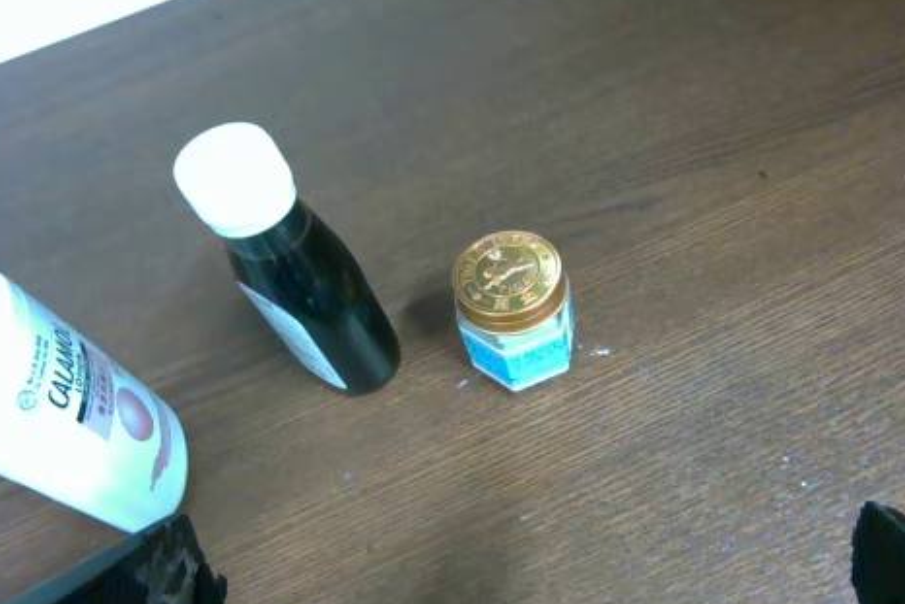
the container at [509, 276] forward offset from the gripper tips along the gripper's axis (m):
0.13
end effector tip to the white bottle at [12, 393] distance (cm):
15
